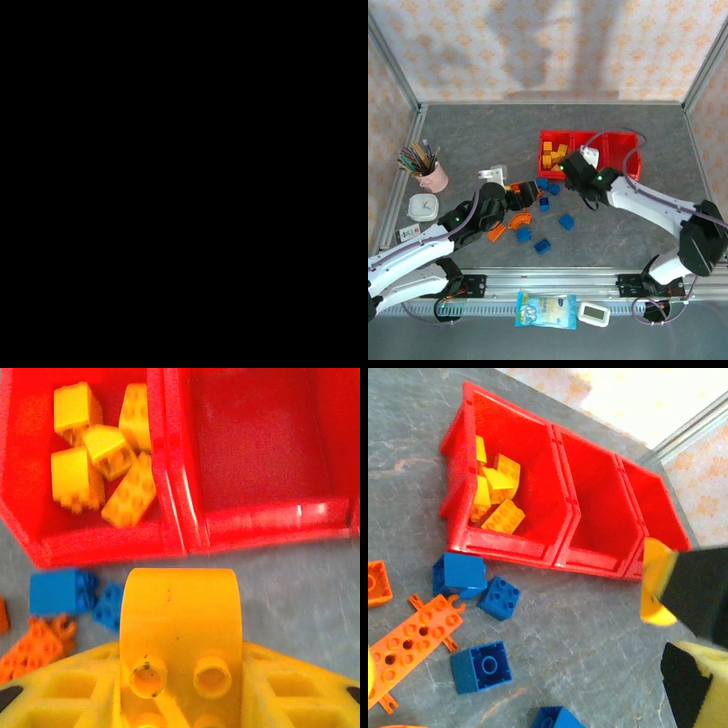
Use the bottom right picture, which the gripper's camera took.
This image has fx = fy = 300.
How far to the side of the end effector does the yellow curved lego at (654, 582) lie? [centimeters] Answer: Should be 9.5 cm right.
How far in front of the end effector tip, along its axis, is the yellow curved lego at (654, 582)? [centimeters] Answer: The yellow curved lego at (654, 582): 10.2 cm.
